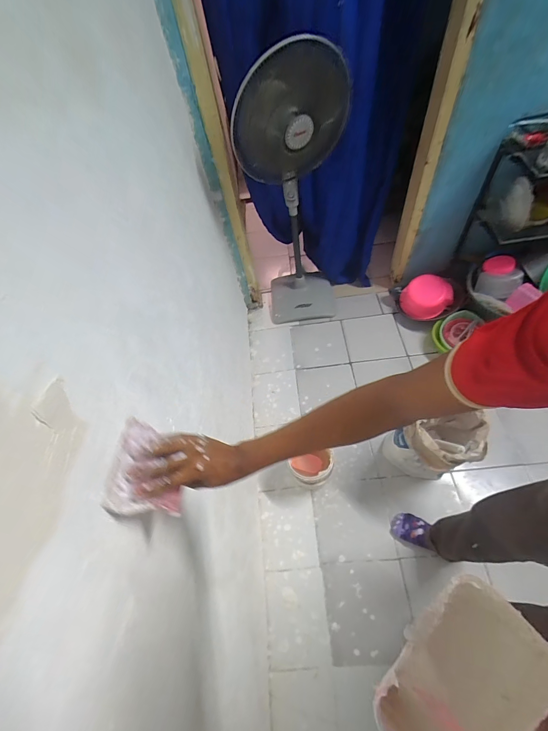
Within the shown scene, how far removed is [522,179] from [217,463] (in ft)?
4.689

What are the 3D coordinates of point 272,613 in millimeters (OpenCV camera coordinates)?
(-4, 889, 1141)

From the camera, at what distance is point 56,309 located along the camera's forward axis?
1555 mm

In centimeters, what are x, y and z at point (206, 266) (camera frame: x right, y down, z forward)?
(-33.4, -49.0, 158.3)

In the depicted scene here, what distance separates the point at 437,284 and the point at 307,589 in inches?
58.01

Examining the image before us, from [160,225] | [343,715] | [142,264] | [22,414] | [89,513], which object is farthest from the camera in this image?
[142,264]

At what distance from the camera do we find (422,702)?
0.360 metres

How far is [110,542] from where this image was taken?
37.9cm

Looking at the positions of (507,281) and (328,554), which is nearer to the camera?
(328,554)

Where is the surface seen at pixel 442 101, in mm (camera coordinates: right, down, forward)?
(548, -856, 1033)

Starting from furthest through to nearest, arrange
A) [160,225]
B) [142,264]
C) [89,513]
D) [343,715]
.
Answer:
[142,264]
[160,225]
[343,715]
[89,513]

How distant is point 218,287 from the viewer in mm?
1682

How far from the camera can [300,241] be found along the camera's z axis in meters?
1.696

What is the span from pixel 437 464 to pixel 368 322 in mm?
911

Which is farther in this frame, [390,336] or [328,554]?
[390,336]

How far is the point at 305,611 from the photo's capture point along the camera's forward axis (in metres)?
1.152

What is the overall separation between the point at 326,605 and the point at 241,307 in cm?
139.6

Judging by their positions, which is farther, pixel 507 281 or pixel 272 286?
pixel 272 286

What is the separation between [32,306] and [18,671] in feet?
5.545

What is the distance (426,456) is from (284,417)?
2.265ft

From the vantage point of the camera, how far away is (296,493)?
1.296m

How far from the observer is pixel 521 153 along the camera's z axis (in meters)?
1.248

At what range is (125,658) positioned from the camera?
0.392m
